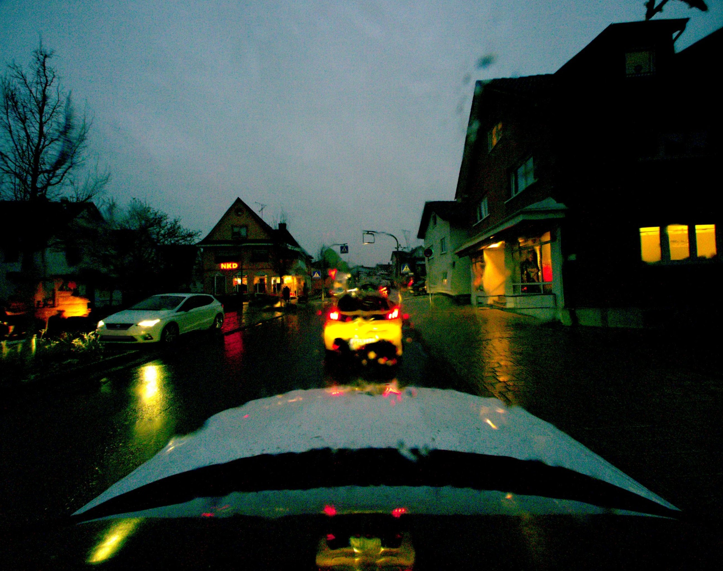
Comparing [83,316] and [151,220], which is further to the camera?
[151,220]

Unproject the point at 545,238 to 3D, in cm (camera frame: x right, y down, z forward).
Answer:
(597, -149, 901)

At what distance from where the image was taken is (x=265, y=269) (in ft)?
114

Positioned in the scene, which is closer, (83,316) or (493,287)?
(83,316)

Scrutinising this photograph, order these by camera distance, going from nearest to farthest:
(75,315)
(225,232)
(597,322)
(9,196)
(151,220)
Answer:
(9,196), (597,322), (75,315), (151,220), (225,232)

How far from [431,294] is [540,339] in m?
21.3

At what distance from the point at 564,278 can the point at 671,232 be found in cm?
340

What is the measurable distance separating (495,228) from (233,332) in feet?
34.9

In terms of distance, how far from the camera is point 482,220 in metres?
14.7

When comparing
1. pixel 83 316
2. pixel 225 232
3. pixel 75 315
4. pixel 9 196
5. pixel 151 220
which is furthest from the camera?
pixel 225 232

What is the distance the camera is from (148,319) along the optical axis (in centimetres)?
742

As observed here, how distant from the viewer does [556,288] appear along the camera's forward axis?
8535 millimetres

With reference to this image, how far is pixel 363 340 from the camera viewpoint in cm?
525

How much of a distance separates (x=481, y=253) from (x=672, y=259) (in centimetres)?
746

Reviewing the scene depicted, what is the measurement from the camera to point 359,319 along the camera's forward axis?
5450mm

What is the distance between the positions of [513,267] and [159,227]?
1985 centimetres

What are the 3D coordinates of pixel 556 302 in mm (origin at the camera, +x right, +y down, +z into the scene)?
(5979, 592, 8510)

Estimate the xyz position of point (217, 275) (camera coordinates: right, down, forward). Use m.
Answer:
(-18.52, -1.08, 33.52)

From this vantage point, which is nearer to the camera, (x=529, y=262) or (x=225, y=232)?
(x=529, y=262)

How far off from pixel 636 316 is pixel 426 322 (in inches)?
247

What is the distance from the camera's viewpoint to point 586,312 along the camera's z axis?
8293 mm

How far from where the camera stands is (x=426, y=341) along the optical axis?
7150mm

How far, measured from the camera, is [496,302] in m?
13.4
